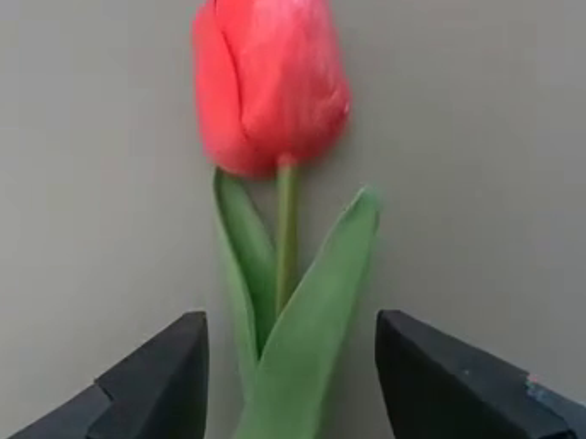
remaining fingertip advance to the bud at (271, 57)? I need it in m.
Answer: 0.018 metres
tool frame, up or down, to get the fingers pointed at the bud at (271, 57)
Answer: up
